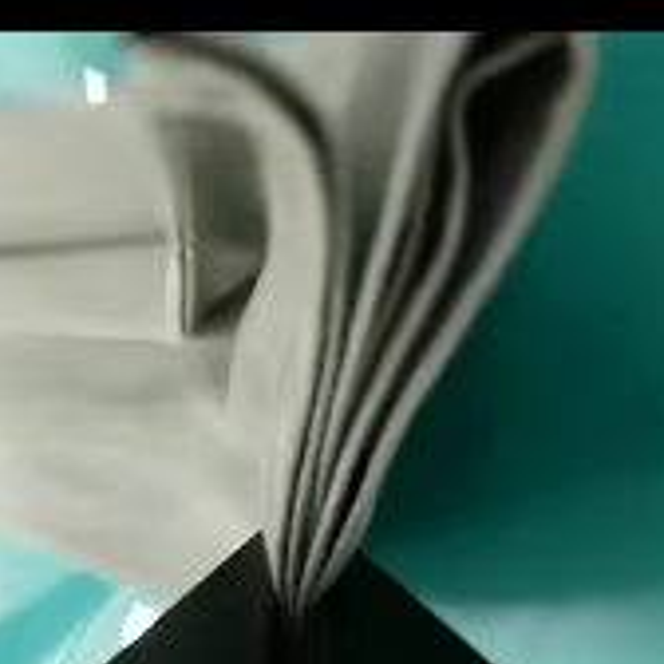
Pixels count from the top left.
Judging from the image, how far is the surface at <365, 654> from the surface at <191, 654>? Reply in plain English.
Measured in 3D, the distance from the surface at <365, 654> to the surface at <191, 654> is 0.022 metres.
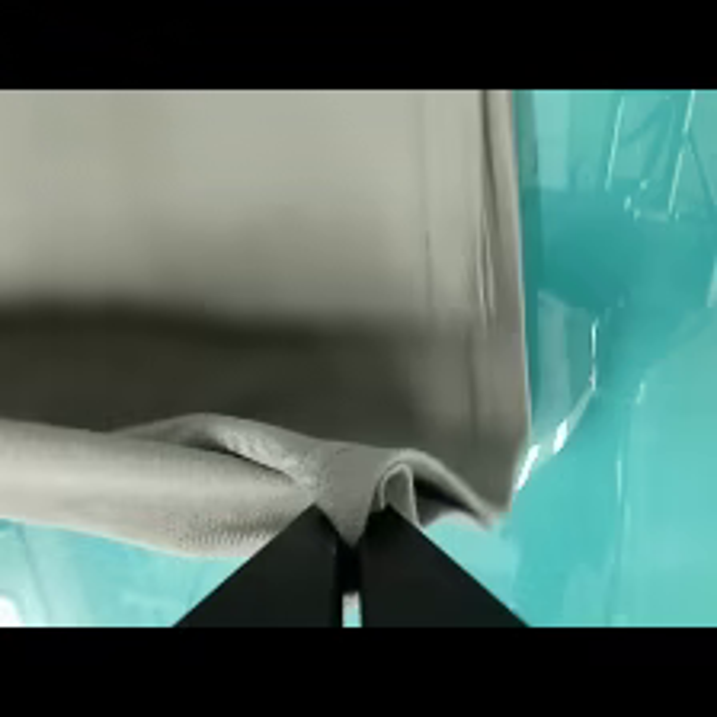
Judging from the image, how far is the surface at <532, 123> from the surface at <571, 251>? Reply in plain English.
Measured in 3D, the distance from the surface at <532, 123> to the surface at <571, 251> is 0.040 metres.
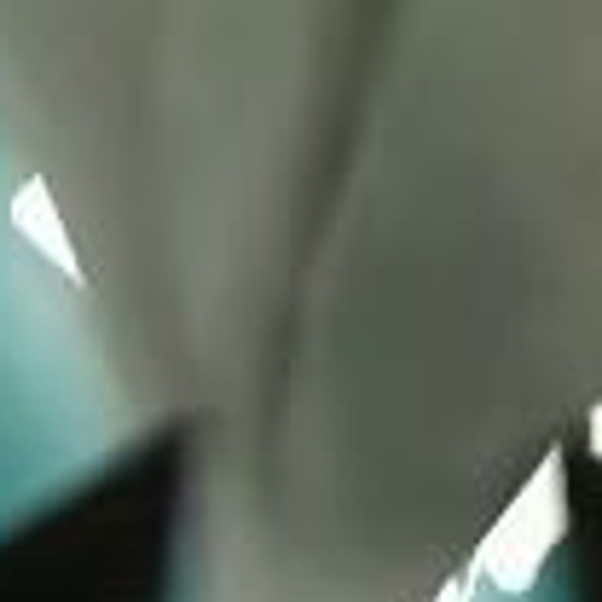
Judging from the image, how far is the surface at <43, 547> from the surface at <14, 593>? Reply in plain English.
Measured in 3D, the distance from the surface at <43, 547> to the surface at <14, 593> is 0.010 metres.
